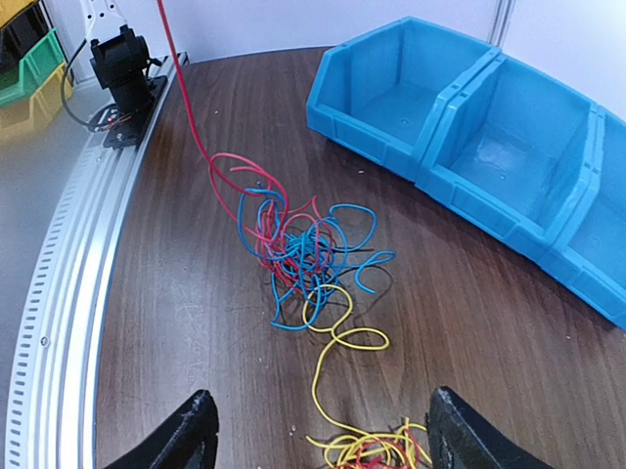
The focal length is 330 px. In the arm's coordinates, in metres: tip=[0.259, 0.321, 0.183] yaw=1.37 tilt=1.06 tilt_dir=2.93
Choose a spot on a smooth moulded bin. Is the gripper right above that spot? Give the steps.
Smooth moulded bin: pixel (597, 251)
Going straight down, the gripper lands at: (321, 432)
Offset right in the image ≈ 0.342 m
Offset up in the image ≈ 0.151 m
Image right, in the arm's axes = (cos(yaw), sin(yaw)) = (cos(1.37), sin(1.37)) = (0.199, 0.980)
Image up, in the arm's axes = (-sin(yaw), cos(yaw)) = (-0.980, 0.199)
Move = offset right × image right + offset up × image up = 0.342 × (0.199, 0.980) + 0.151 × (-0.980, 0.199) = (-0.080, 0.365) m
Goal = tip + move = (0.259, 0.321) + (-0.080, 0.365) = (0.179, 0.686) m
Distance to move = √((-0.080)² + 0.365²) = 0.374 m
Lined up (within 0.02 m)? 0.374 ≥ 0.02, so no
